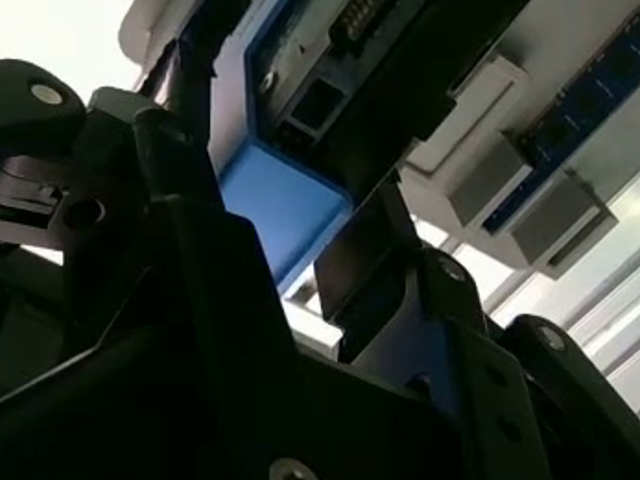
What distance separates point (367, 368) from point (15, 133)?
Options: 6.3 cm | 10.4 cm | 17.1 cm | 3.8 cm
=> 6.3 cm
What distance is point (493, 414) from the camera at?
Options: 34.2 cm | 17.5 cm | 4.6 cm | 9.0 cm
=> 9.0 cm
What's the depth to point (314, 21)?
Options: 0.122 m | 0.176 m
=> 0.122 m
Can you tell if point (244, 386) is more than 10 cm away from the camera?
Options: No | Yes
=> No
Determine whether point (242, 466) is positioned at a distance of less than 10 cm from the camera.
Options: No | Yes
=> Yes
